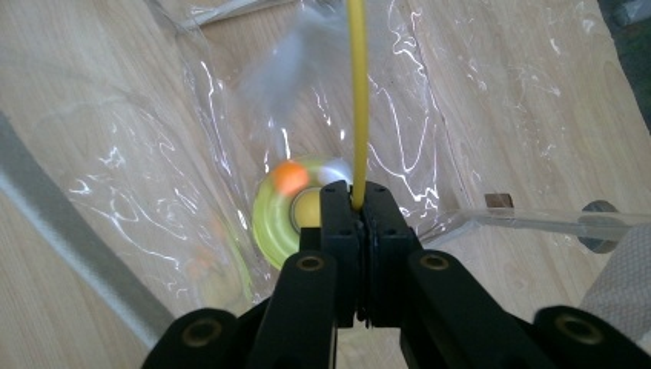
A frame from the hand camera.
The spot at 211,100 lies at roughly 0.274 meters from the camera.
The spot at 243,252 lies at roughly 0.273 meters from the camera.
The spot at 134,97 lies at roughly 0.269 meters from the camera.
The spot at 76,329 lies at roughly 0.259 meters from the camera.
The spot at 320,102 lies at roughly 0.282 meters from the camera.
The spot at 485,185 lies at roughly 0.296 meters from the camera.
